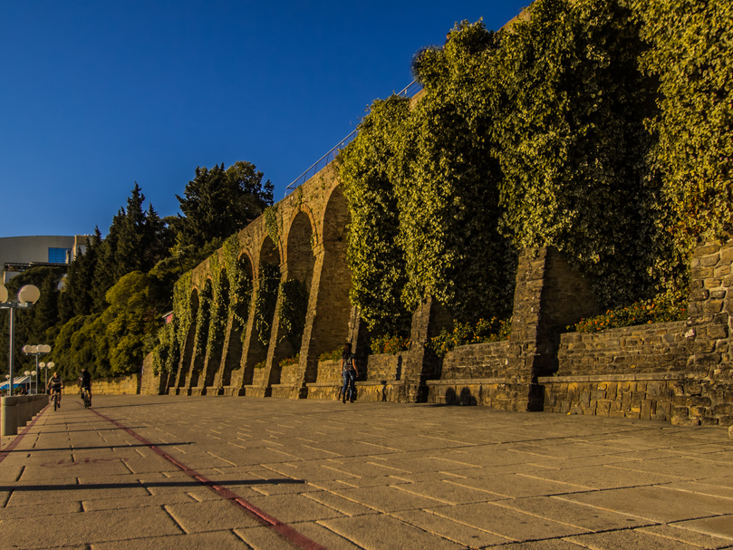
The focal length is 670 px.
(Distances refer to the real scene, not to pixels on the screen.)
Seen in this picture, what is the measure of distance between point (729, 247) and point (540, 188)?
458 centimetres

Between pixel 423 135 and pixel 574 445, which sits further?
pixel 423 135

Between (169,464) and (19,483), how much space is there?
1627mm

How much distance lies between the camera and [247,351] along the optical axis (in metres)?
30.0

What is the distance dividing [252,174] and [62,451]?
58768 millimetres

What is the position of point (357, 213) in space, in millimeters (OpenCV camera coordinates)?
(-339, -1834, 20410)

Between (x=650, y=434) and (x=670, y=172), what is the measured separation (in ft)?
15.5

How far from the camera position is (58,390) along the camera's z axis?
25566 millimetres

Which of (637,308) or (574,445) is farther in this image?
(637,308)

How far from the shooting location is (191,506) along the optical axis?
4.89m

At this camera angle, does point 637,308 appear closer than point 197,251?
Yes

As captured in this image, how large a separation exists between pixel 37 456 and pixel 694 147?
1044 cm

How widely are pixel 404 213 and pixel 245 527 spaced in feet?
47.4

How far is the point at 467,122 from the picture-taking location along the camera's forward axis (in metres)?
16.5

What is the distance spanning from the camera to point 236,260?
107 feet

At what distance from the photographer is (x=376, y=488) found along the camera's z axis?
18.1 feet

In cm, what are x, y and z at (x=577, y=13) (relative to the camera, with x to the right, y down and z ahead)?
(400, -501, 1350)

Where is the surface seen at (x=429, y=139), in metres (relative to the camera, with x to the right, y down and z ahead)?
(1.49, -3.30, 16.77)

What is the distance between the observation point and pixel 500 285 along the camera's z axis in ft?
55.6

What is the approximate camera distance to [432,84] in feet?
56.3

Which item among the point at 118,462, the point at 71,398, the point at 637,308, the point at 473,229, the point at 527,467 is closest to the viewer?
the point at 527,467

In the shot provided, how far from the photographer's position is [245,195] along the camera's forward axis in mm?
63981

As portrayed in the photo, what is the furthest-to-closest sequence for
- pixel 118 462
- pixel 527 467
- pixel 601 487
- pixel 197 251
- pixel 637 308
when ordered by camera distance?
pixel 197 251
pixel 637 308
pixel 118 462
pixel 527 467
pixel 601 487
